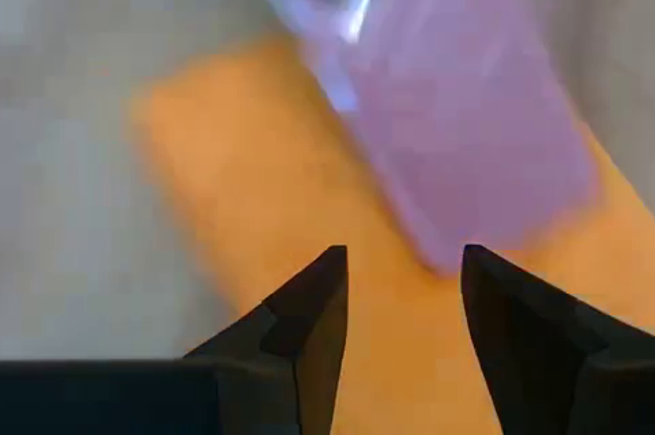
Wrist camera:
The side of the gripper that the orange fabric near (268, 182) is on is the left.
To aim directly at the pink phone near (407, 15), the end effector must shift, in its own camera frame, up.
In camera coordinates, the orange fabric has a depth of 17 cm.
